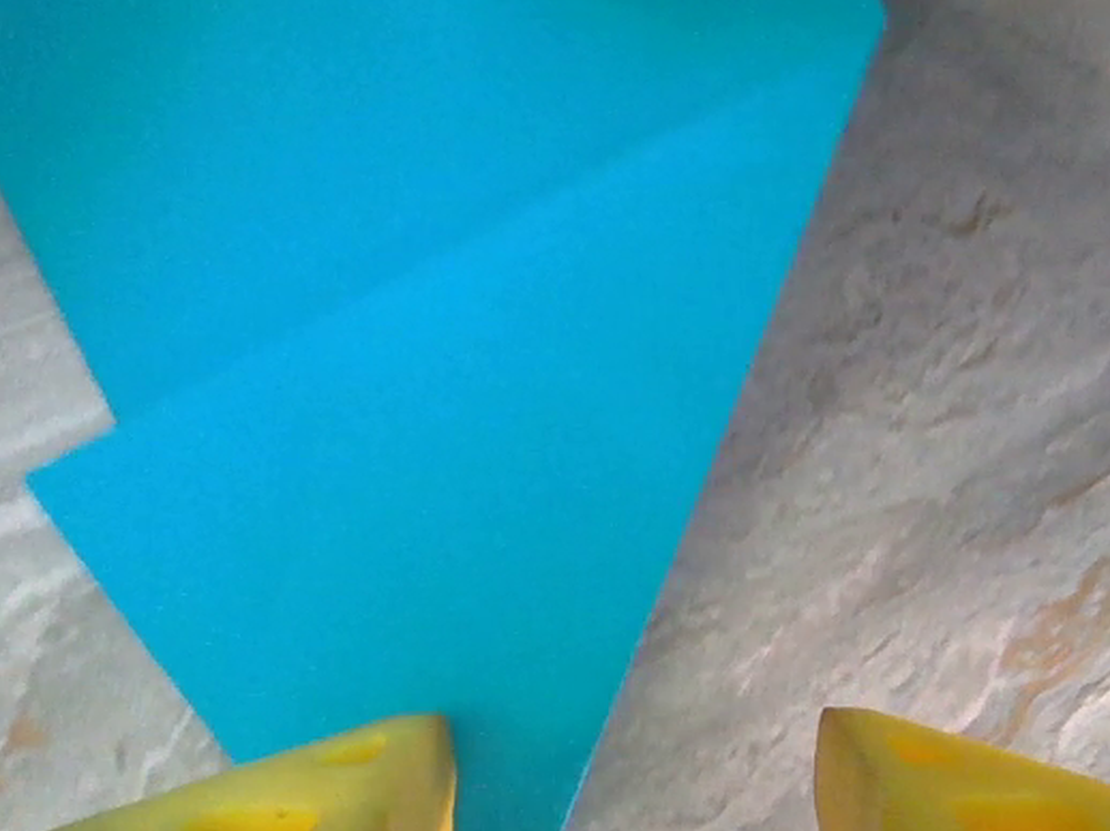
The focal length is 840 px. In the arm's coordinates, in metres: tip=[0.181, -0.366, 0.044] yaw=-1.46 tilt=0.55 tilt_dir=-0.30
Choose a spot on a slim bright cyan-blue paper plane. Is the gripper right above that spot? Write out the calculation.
Slim bright cyan-blue paper plane: pixel (348, 335)
Going straight down, the gripper lands at: (585, 698)
Gap right in the image ≈ -0.030 m
Gap up in the image ≈ 0.046 m
Image right, in the arm's axes = (cos(yaw), sin(yaw)) = (cos(-1.46), sin(-1.46)) = (0.111, -0.994)
Image up, in the arm's axes = (-sin(yaw), cos(yaw)) = (0.994, 0.111)
Move = gap right × image right + gap up × image up = -0.030 × (0.111, -0.994) + 0.046 × (0.994, 0.111) = (0.042, 0.035) m
Target = tip + move = (0.181, -0.366) + (0.042, 0.035) = (0.223, -0.331) m
Length of the move = √(0.042² + 0.035²) = 0.055 m
Lined up (within 0.02 m)? 0.055 ≥ 0.02, so no
